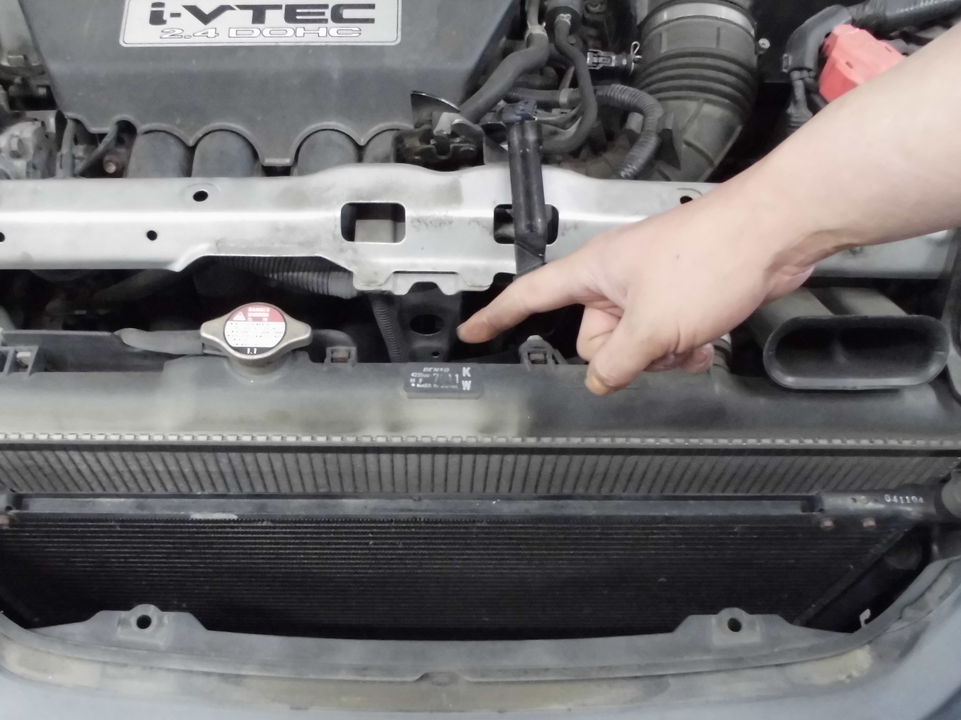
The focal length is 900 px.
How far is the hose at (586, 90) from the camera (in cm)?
73.0
